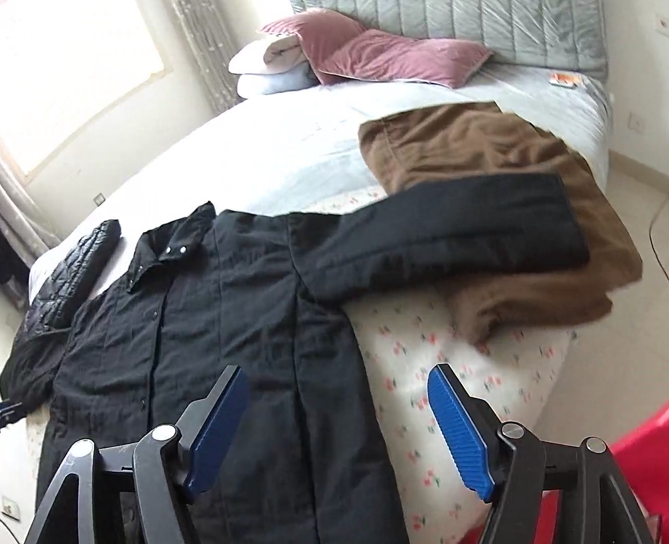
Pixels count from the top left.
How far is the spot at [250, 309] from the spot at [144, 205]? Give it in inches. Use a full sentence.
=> In the real scene, the spot at [250, 309] and the spot at [144, 205] are separated by 31.8 inches, point to point.
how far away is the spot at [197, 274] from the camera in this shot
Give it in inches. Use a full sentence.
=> The z-distance from the camera to the spot at [197, 274] is 20.1 inches.
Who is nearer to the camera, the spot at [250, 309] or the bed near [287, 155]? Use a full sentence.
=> Comparing how far the spot at [250, 309] and the bed near [287, 155] are from the camera, the nearer is the spot at [250, 309].
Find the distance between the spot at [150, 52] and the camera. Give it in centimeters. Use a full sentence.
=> Relative to the camera, the spot at [150, 52] sits at a depth of 171.9 centimeters.
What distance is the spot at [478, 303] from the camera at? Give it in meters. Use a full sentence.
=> The range from the camera to the spot at [478, 303] is 0.304 meters.
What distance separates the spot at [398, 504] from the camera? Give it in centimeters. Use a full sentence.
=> The spot at [398, 504] has a depth from the camera of 22.1 centimeters.
